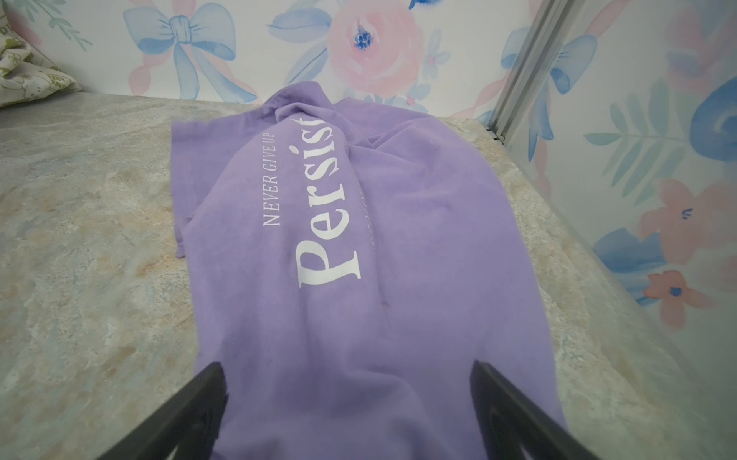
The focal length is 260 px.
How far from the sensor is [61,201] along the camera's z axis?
229mm

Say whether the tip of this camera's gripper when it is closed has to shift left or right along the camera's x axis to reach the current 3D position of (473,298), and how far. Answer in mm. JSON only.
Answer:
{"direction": "right", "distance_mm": 85}

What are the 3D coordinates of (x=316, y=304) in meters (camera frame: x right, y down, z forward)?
(-0.022, 0.043, 0.158)

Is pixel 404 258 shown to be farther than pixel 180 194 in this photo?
No

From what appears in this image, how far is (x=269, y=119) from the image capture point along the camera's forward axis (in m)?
0.33

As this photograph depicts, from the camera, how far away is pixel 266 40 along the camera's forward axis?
37.0 centimetres

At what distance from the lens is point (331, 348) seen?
0.470 ft

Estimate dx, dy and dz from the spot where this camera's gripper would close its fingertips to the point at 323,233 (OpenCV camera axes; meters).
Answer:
(-0.020, -0.047, 0.094)

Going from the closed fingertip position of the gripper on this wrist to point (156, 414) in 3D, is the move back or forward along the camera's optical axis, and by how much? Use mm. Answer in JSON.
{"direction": "back", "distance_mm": 25}

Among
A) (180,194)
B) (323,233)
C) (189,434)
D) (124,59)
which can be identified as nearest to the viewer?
(189,434)

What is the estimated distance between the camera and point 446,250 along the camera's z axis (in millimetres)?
201

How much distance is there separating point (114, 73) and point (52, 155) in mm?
187

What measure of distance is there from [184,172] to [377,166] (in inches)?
7.91

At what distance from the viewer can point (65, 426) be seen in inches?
5.11

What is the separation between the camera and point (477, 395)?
90 millimetres

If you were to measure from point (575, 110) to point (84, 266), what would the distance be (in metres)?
0.54

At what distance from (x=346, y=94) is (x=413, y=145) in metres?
0.20

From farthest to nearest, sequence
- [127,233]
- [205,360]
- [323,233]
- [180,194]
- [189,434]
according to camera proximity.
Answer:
[180,194]
[127,233]
[323,233]
[205,360]
[189,434]

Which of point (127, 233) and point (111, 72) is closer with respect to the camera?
point (127, 233)

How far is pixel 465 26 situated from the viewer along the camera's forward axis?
0.37 m

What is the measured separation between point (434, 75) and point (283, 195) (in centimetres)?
34.7

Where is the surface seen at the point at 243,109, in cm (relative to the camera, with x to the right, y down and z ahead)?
(-15.4, -16.1, 37.2)

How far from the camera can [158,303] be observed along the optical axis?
6.94 inches

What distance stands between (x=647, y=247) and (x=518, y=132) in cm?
24.5

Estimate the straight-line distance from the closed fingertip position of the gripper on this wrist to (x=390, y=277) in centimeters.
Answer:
10.0

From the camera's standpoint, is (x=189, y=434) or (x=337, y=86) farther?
(x=337, y=86)

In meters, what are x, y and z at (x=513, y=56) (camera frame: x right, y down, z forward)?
(0.251, -0.250, 0.398)
